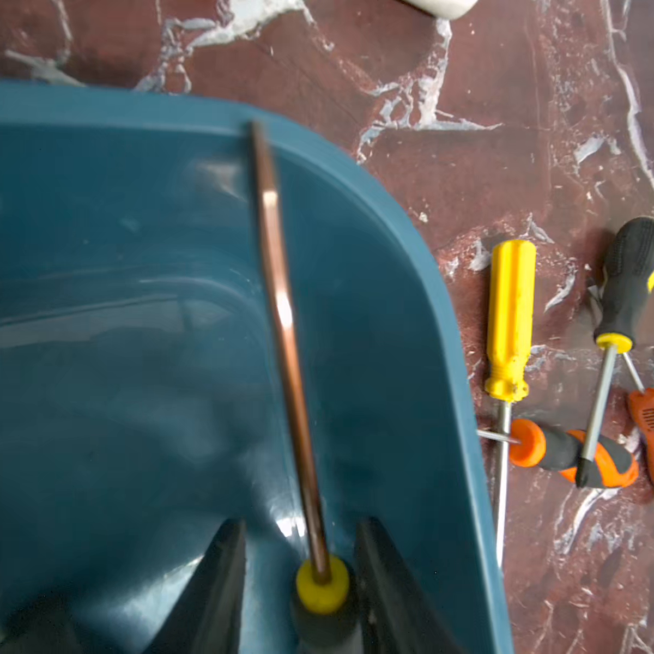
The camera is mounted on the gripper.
How far must I translate sideways so my jaws align with the black-and-yellow screwdriver located at (635, 257), in inches? Answer in a sentence.

To be in line with the black-and-yellow screwdriver located at (635, 257), the fingertips should slide 7.3 inches right.

How far does the yellow cap located at (322, 600) sit to either side of the jaws, in inches? Answer in a sentence.

The arm's lateral step to align the jaws with the yellow cap located at (322, 600) is 0.2 inches right.

Along the direction of approach, how far does the black-and-yellow screwdriver located at (635, 257) lie ahead of the tips, in inches? Answer in a sentence.

Along where the gripper points, the separation between its tips and the black-and-yellow screwdriver located at (635, 257) is 5.3 inches.

